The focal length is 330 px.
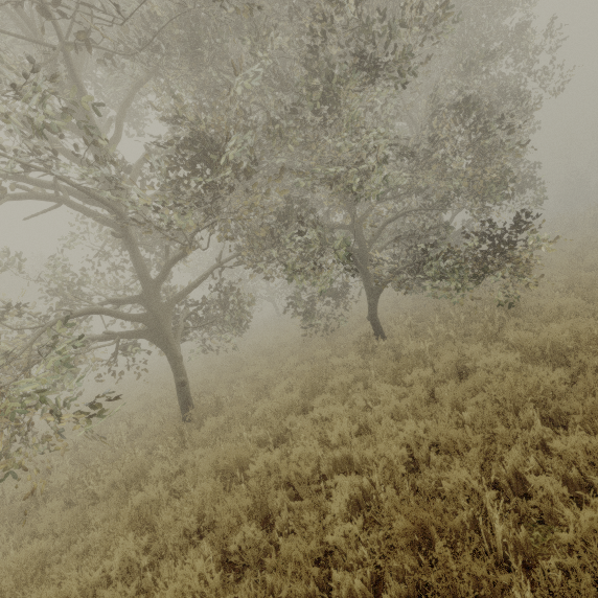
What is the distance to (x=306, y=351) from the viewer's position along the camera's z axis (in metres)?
12.9

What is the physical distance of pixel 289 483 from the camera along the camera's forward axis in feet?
17.5

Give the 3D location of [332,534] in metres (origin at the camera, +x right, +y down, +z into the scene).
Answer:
(0.40, 2.74, 3.85)

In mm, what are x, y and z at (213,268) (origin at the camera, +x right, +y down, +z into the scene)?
(-2443, -876, 9690)

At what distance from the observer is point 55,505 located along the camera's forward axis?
6.42 metres

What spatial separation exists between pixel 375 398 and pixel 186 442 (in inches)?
167

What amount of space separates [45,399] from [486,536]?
5.61 meters

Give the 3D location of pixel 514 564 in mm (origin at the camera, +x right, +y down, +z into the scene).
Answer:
(1798, 2208, 2727)

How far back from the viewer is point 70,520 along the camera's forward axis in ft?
17.9

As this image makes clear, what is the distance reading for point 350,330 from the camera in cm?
1526

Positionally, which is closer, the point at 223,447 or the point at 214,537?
the point at 214,537

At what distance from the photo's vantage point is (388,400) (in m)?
6.47

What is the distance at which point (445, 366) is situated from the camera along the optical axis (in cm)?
710

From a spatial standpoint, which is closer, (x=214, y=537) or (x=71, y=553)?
(x=214, y=537)

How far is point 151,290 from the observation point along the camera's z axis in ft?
30.0

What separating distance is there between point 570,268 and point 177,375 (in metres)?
14.1

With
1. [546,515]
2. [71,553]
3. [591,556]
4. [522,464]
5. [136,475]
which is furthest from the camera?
[136,475]

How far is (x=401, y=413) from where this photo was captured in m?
5.90

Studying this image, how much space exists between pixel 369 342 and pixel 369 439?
5.07 meters

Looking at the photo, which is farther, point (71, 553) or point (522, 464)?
point (71, 553)

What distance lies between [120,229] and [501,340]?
956 centimetres

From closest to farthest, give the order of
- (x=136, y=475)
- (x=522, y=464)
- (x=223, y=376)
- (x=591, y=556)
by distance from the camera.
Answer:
1. (x=591, y=556)
2. (x=522, y=464)
3. (x=136, y=475)
4. (x=223, y=376)

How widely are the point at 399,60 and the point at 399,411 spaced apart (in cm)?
609
